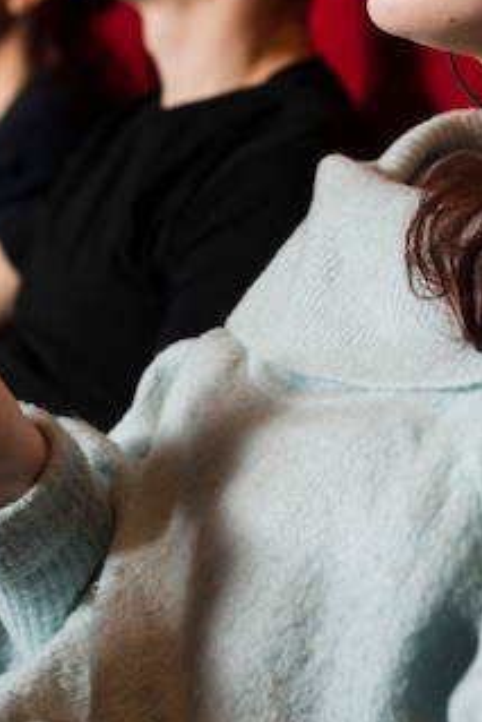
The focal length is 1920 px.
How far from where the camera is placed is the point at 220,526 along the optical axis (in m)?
0.98

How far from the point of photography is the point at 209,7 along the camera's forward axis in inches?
68.2

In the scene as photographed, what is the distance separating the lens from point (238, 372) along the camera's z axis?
3.49ft

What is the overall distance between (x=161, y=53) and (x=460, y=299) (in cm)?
94

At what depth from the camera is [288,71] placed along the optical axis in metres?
1.64

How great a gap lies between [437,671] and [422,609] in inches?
1.4

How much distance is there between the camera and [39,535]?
1.05 m

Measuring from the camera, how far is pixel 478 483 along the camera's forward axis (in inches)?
33.4

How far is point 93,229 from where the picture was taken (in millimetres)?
1711

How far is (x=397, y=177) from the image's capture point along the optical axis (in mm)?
1075

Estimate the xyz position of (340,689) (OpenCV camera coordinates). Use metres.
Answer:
(0.05, 0.15, 0.89)

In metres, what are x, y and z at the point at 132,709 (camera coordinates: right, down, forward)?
(-0.06, 0.18, 0.99)

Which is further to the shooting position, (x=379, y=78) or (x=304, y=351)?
(x=379, y=78)

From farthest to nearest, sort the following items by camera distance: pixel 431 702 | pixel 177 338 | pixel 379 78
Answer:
1. pixel 379 78
2. pixel 177 338
3. pixel 431 702

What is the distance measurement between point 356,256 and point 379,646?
0.24 metres

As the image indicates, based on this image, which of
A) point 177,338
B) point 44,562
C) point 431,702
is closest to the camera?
point 431,702

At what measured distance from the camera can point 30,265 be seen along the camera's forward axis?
5.89 feet

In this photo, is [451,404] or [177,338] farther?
[177,338]

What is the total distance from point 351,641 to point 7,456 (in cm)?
25

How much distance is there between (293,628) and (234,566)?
6 centimetres

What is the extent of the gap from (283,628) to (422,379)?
13cm

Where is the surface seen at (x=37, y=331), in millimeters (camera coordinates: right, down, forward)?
(-178, -26, 1673)

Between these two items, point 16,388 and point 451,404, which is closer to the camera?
point 451,404
